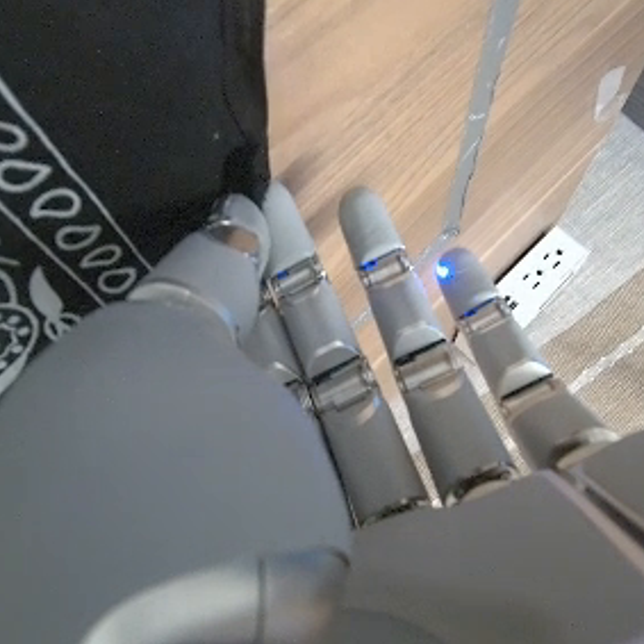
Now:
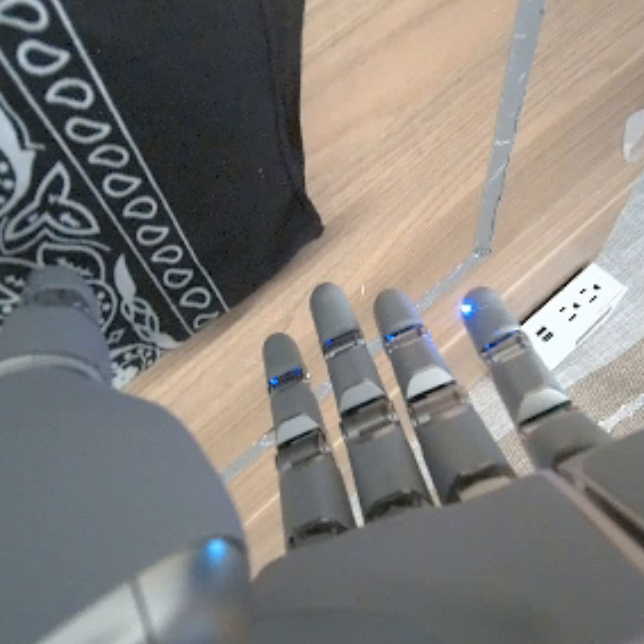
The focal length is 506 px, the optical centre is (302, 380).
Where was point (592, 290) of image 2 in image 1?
[555, 255]
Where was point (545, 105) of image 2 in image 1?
[522, 72]
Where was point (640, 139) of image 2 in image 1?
[611, 100]
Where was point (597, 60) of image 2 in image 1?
[577, 18]
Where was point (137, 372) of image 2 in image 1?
hidden
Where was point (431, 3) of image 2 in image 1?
out of view
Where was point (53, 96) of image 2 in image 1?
moved
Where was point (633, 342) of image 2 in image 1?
[594, 305]
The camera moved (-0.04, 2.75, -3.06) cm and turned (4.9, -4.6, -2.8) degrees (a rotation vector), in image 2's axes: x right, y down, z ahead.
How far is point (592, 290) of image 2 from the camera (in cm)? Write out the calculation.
Match in image 1: (555, 255)
Lens distortion: small, but non-square pixels can throw off triangulation
Depth by eye ≈ 56.4 cm
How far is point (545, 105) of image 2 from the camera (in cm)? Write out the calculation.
Match in image 1: (522, 72)
Lens distortion: small, but non-square pixels can throw off triangulation
Depth by eye ≈ 27.6 cm
